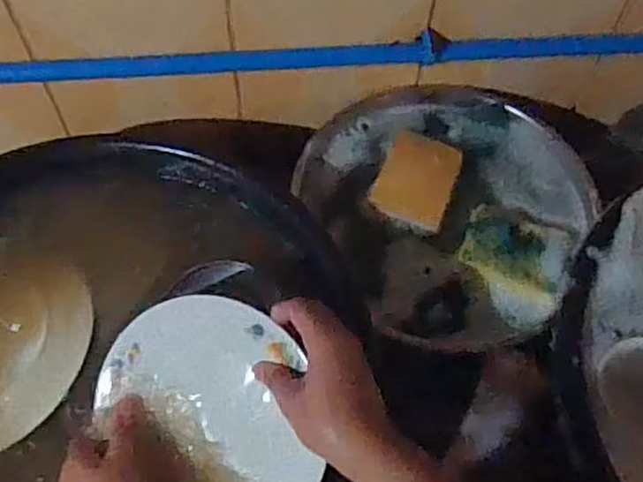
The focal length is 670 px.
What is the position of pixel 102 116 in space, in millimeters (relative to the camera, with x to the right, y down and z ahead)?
(-238, -135, 726)

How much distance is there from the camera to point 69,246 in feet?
2.072

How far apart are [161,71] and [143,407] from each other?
34.8 centimetres

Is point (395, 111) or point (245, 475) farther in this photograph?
point (395, 111)

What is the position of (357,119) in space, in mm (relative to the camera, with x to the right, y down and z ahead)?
(39, -133, 735)

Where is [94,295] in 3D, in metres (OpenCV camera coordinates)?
(-0.208, 0.050, 0.615)

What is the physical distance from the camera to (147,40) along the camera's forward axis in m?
0.665

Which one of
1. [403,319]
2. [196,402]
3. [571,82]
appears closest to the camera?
[196,402]

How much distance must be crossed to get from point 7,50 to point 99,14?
10.2cm

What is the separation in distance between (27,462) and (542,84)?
2.178 feet

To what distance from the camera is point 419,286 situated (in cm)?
64.0

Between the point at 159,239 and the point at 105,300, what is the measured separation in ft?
0.245

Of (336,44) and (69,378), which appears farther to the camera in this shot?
(336,44)

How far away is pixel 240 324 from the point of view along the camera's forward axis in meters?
0.558

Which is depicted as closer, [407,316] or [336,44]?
[407,316]

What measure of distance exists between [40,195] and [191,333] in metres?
0.221

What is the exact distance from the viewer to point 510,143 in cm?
71.9

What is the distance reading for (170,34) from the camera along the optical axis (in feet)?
2.173

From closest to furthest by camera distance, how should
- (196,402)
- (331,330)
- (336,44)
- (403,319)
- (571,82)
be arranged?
(331,330) → (196,402) → (403,319) → (336,44) → (571,82)

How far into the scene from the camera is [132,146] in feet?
2.139

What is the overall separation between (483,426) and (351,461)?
0.778ft

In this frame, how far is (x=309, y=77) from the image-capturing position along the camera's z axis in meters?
0.727

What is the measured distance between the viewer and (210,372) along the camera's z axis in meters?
0.553
